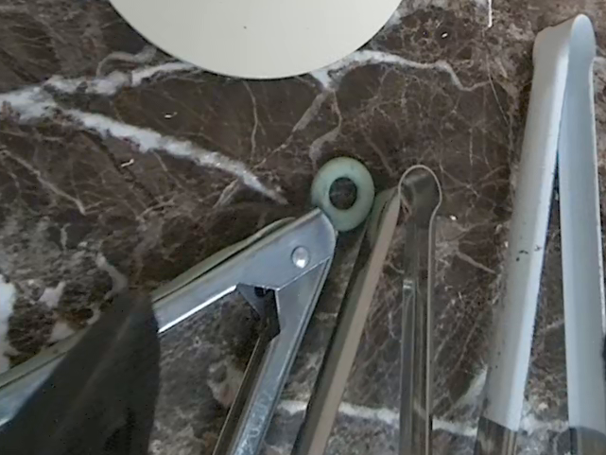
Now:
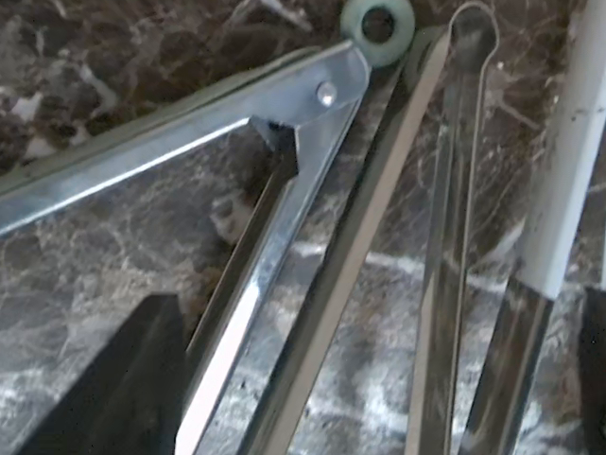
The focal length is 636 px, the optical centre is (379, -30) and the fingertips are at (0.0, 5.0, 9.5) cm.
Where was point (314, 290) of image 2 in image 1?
[298, 442]
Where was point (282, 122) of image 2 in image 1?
[264, 286]
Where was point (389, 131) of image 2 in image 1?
[355, 285]
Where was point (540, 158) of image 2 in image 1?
[497, 300]
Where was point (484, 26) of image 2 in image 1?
[430, 184]
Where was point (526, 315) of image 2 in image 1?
[495, 453]
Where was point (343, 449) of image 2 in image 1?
out of view
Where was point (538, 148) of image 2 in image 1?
[495, 291]
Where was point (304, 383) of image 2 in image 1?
out of view
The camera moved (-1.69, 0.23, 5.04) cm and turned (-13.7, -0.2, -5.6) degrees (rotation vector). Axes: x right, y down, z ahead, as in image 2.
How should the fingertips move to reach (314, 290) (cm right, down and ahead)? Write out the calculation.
In image 1: (298, 442)
Lens distortion: small, but non-square pixels can throw off triangulation
Depth by eye ≈ 17.1 cm
Right of the camera ≈ -1.7 cm
Down from the camera ≈ 8.0 cm
From the fingertips = (right, down, depth) − fingertips = (-1.7, 8.0, 17.1) − (0.0, 5.0, 9.5) = (-1.7, 3.0, 7.6) cm
Is that point where the fingertips would close? no
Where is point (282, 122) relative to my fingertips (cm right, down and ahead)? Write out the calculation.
In image 1: (264, 286)
Lens distortion: small
Without the rotation = (264, 286) rotated by (13.7, 0.2, 5.6) degrees = (255, 102)
Shift in x = 255 − 282 = -27 px
Pixels from centre = 255 − 379 = -124 px
Depth = (focal length × move right − pixels from centre × move ahead) / shift = (636 × (-1.69) − (-124) × 5.04) / (-27) = (-1074.84 − (-624.96)) / (-27) = -449.88 / (-27) = 16.7 cm
Right of the camera ≈ -2.5 cm
Down from the camera ≈ 3.7 cm
From the fingertips = (right, down, depth) − fingertips = (-2.5, 3.7, 16.7) − (0.0, 5.0, 9.5) = (-2.5, -1.3, 7.2) cm
Is that point where the fingertips would close? no
